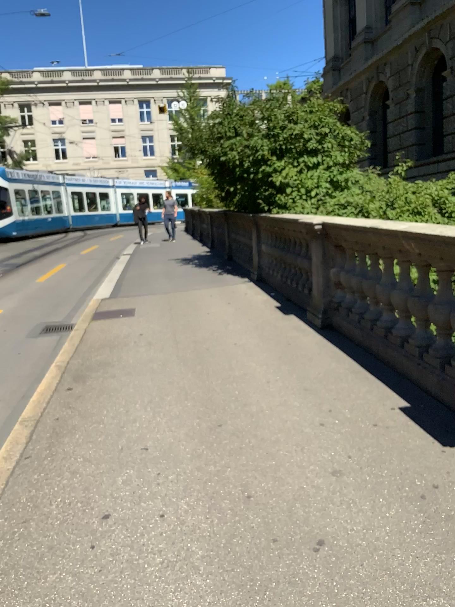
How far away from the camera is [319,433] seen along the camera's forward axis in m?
2.89

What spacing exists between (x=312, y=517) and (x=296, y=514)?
0.07 m

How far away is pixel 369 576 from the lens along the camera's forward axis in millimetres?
1827

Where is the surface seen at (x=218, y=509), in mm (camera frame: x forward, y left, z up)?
(2287, 47, -929)

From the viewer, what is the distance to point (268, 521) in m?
2.18

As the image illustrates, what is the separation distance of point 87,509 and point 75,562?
35 centimetres

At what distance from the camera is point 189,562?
198 centimetres

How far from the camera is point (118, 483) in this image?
2561 mm

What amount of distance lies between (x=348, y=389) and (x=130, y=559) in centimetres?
192

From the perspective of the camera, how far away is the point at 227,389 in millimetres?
3660

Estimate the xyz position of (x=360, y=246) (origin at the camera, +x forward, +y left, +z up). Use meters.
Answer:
(4.07, -1.05, 0.44)

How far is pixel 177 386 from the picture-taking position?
378 centimetres

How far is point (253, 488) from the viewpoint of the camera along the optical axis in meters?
2.43

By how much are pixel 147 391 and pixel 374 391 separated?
1596 millimetres

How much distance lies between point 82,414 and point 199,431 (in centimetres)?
85

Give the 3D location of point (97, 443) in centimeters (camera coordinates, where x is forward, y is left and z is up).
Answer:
(300, 77, -83)

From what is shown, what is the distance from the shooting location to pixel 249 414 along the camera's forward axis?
3.21m

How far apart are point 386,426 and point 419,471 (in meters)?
0.47
